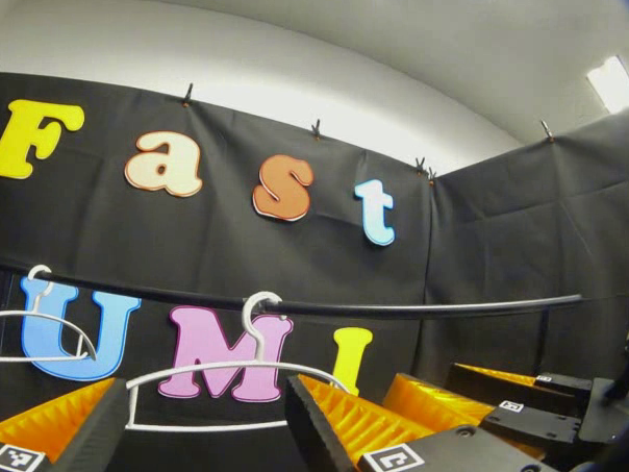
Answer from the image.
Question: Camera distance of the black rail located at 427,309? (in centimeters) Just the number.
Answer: 35

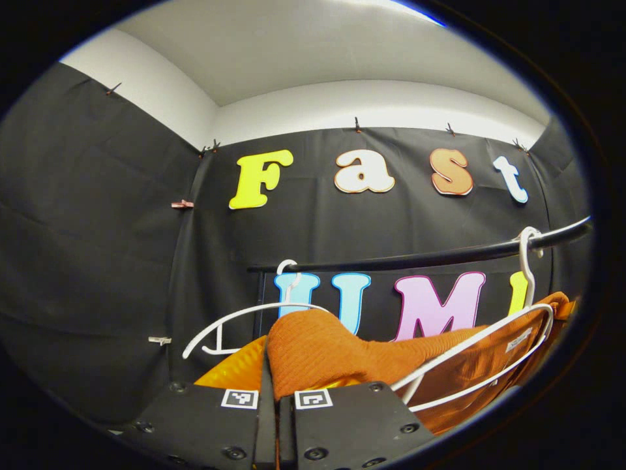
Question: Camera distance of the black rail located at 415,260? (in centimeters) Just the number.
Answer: 22

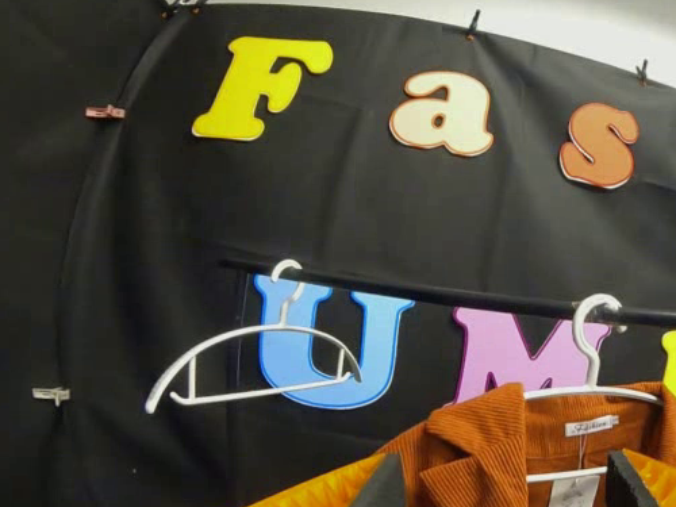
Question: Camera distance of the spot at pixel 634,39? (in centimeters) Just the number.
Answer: 118

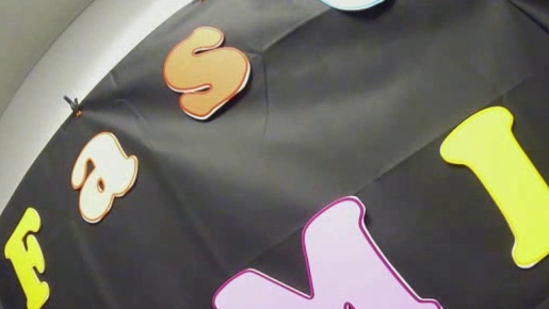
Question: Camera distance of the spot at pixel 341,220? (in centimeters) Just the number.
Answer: 56

